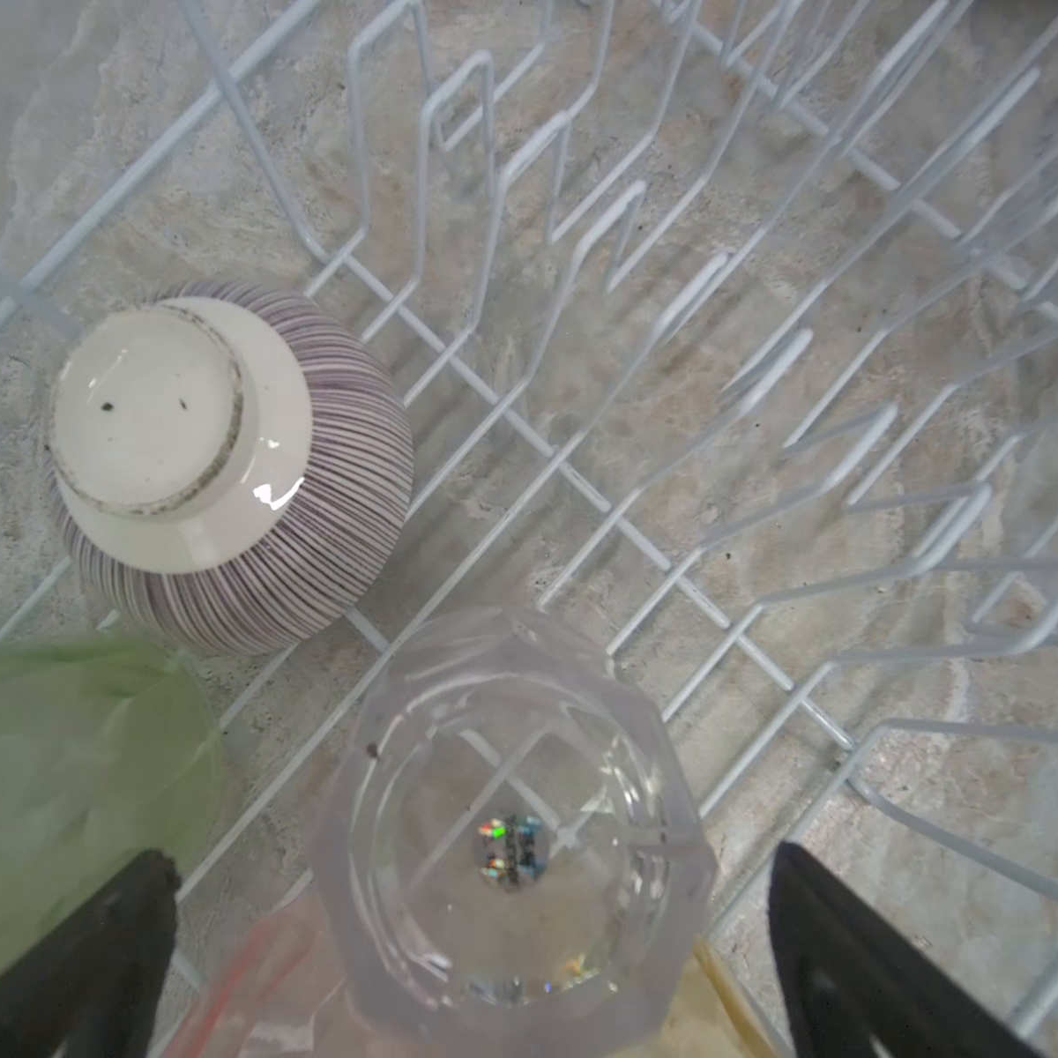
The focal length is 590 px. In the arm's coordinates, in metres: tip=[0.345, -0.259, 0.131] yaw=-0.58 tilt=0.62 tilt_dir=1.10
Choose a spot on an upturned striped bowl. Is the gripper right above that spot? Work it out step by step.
Upturned striped bowl: pixel (224, 459)
Where the gripper would land: (459, 869)
Error right in the picture ≈ -0.057 m
Error up in the picture ≈ 0.075 m
Picture right, in the arm's axes = (cos(yaw), sin(yaw)) = (cos(-0.58), sin(-0.58)) = (0.836, -0.548)
Picture up, in the arm's axes = (-sin(yaw), cos(yaw)) = (0.548, 0.836)
Move = error right · picture right + error up · picture up = -0.057 · (0.836, -0.548) + 0.075 · (0.548, 0.836) = (-0.007, 0.094) m
Goal = tip + move = (0.345, -0.259) + (-0.007, 0.094) = (0.338, -0.165) m
Length of the move = √((-0.007)² + 0.094²) = 0.094 m
Lined up (within 0.02 m)? 0.094 ≥ 0.02, so no
